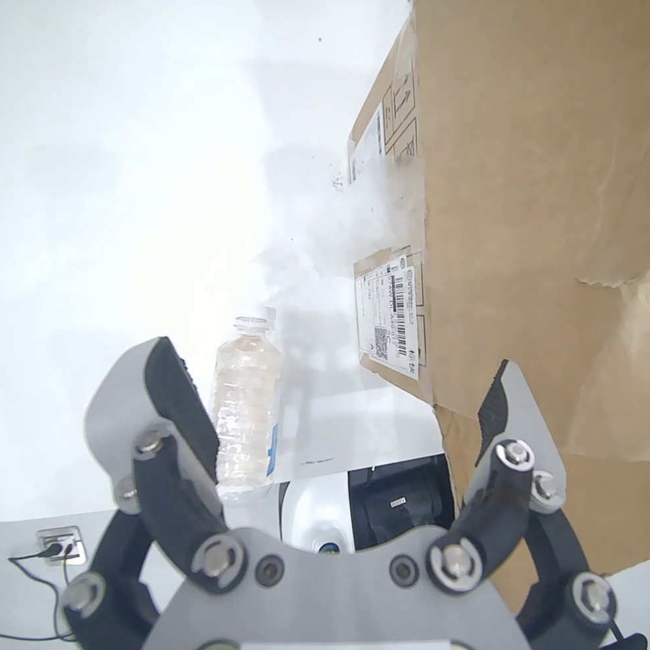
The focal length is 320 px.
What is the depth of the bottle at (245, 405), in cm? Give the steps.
True size ≈ 6.1 cm
Endpoints: (213, 403), (278, 408)
Size in the image = sqrt((278 - 213)^2 + (408 - 403)^2) = 65 px
Depth = focal length * true size / size in the image = 320 * 6.1 / 65 = 30.0 cm
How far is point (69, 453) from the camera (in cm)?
29.1
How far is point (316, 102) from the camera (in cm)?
30.3
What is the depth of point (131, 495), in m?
0.079
